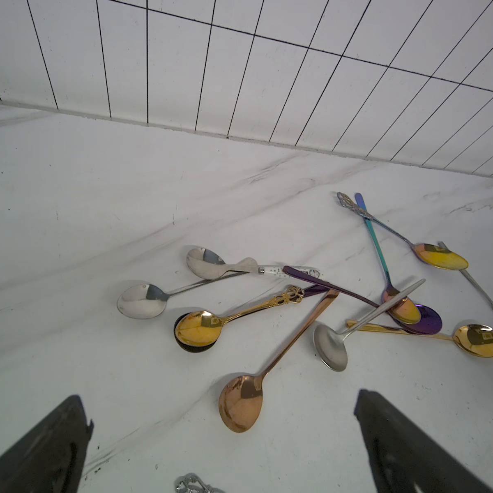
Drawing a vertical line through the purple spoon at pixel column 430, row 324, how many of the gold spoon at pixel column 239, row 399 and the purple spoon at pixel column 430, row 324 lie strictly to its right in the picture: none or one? none
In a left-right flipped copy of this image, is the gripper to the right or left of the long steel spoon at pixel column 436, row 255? right
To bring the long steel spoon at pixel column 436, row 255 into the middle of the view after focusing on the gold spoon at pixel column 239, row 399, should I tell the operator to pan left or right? right
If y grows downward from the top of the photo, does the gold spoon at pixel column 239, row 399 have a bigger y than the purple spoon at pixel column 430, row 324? yes
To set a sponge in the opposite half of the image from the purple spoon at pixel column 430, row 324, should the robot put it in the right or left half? left
